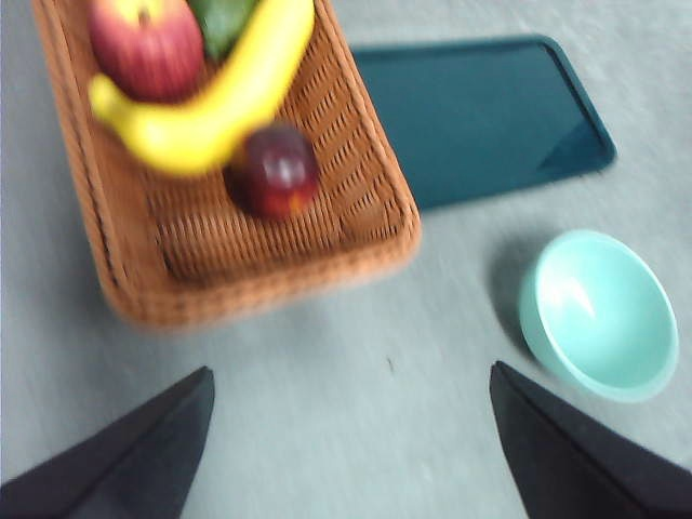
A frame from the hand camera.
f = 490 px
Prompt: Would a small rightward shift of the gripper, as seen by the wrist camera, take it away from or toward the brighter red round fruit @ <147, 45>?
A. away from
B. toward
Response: A

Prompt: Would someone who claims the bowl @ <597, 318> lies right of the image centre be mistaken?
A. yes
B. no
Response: B

